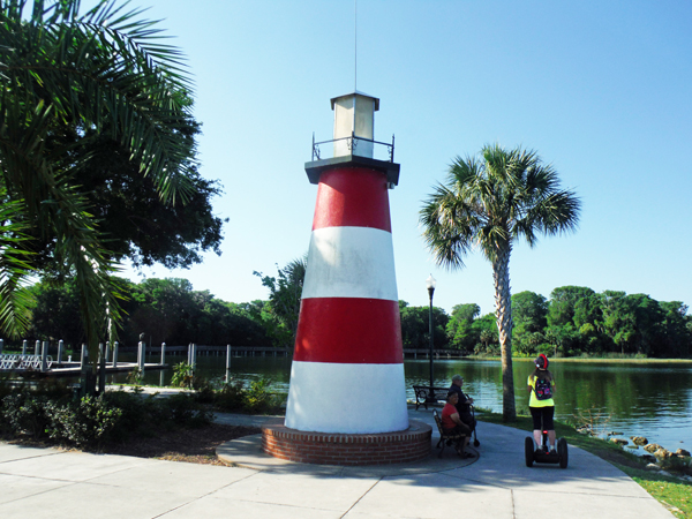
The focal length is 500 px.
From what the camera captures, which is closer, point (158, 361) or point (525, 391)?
point (525, 391)

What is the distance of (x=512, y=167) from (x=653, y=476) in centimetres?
911

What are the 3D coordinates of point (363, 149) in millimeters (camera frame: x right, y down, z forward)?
(331, -2042, 9320)

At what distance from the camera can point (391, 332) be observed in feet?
29.2

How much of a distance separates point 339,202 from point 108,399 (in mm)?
5486

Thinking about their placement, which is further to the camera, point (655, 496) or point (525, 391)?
point (525, 391)

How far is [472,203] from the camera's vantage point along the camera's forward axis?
15.4m

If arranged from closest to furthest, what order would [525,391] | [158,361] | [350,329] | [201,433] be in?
[350,329] → [201,433] → [525,391] → [158,361]

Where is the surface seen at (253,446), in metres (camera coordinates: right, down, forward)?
(-1.66, 3.36, 9.01)

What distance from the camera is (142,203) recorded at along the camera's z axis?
48.0ft

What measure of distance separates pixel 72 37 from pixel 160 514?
593 centimetres

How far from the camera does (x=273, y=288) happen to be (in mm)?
22719

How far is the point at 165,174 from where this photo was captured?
7.04 m

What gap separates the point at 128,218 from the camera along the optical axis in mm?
14680

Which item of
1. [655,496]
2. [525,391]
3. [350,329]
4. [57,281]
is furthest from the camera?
[525,391]

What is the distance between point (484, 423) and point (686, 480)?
4.77 meters

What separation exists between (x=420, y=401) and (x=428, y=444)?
30.5ft

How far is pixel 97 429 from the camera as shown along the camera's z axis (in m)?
8.27

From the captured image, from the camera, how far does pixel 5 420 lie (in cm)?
913

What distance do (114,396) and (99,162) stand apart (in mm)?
6305

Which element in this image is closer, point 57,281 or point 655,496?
point 655,496

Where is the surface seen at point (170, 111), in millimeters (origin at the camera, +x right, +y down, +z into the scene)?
(-2494, -2101, 7129)

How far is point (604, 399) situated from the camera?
28.3 meters
